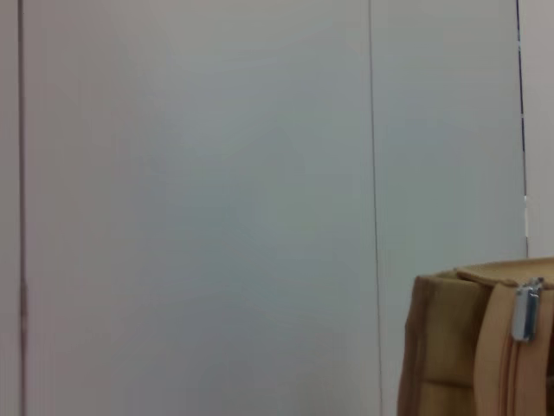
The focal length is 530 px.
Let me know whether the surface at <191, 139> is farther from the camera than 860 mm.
no
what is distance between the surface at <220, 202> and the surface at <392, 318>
29.4 cm
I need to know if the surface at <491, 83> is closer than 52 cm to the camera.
no
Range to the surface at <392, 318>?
66.4 cm
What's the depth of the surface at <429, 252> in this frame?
73.0 cm
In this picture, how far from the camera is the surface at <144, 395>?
43.8 cm
